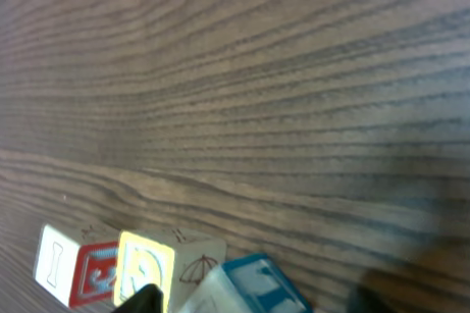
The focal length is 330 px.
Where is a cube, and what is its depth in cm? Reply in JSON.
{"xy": [77, 249], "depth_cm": 14.2}
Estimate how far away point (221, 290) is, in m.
0.102
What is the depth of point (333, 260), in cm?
11.5
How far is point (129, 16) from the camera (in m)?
0.179
